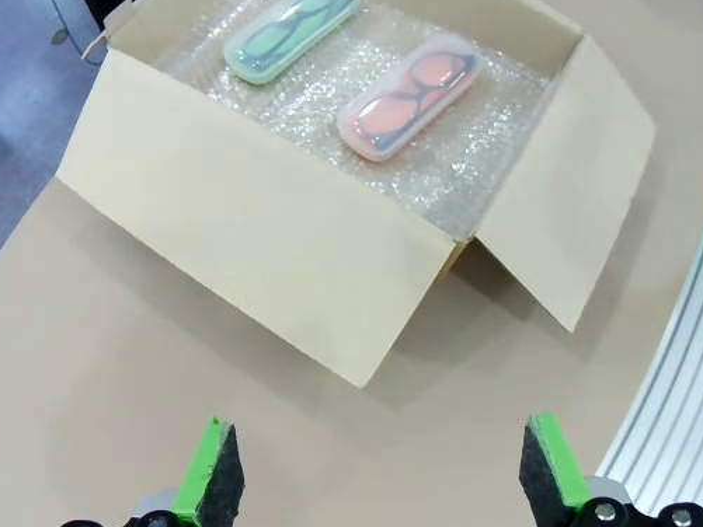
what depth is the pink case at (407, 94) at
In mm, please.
462 mm
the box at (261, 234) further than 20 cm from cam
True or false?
true
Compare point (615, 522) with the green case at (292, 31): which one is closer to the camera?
point (615, 522)
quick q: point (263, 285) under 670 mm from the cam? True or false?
true
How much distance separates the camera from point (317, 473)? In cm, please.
39 cm
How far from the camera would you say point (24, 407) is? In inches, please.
15 in
